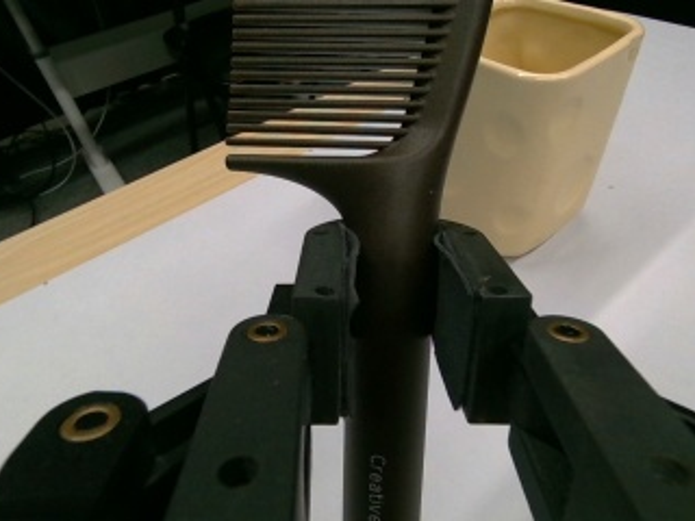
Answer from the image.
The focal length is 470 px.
**Question:** depth from camera for the dark brown comb near <376, 131>
Tell me briefly. Write "NOT_FOUND" for anything that's not in the picture.
**Answer:** Looks like 10 cm.

**Question:** How far into the scene is the cream square cup near <539, 120>, counting from the camera? Tell me briefly. Write "NOT_FOUND" for anything that's not in the picture.
**Answer:** That's 20 cm.

